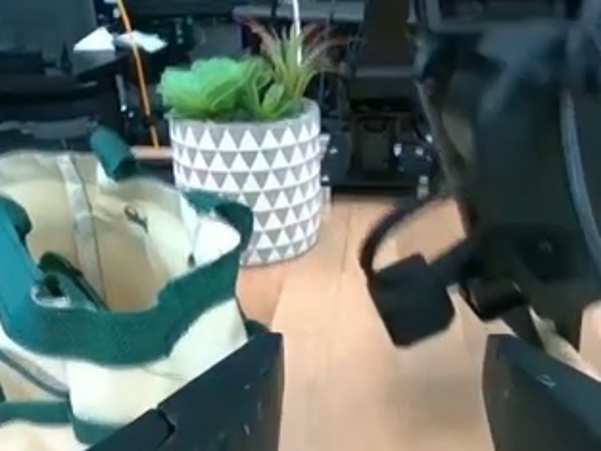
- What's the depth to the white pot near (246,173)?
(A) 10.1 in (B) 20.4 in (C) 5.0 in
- (B)
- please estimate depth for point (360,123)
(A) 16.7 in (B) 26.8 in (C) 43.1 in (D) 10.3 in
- (B)
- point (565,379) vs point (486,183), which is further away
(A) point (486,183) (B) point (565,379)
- (A)
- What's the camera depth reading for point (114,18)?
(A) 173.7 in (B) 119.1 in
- (B)
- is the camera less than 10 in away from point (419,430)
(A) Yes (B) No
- (B)
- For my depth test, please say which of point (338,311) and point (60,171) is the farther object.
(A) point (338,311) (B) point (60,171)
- (A)
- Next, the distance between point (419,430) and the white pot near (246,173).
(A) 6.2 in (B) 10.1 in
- (B)
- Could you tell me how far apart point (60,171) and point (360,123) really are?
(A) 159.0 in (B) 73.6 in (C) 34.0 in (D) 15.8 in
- (D)
